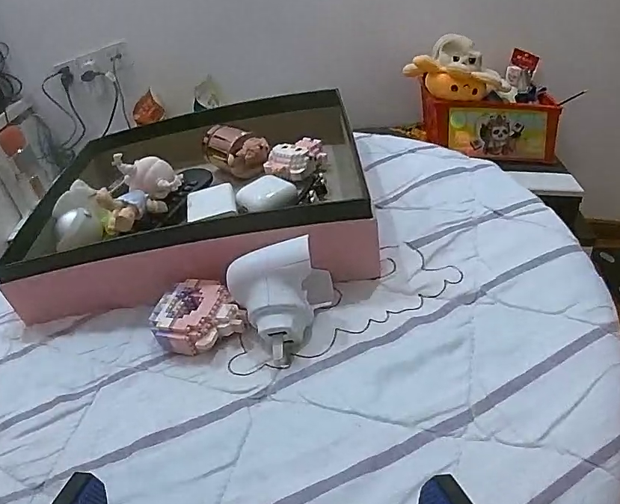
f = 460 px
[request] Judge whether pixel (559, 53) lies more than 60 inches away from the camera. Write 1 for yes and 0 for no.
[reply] 0
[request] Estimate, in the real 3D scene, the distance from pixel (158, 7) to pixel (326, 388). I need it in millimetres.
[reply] Around 1223 millimetres.
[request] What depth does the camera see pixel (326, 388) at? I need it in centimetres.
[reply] Close to 24 centimetres.
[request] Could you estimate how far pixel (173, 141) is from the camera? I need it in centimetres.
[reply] That's 48 centimetres.
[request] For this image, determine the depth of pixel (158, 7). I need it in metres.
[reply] Maybe 1.10 metres.
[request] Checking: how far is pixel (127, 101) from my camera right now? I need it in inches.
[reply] Somewhere near 50 inches.
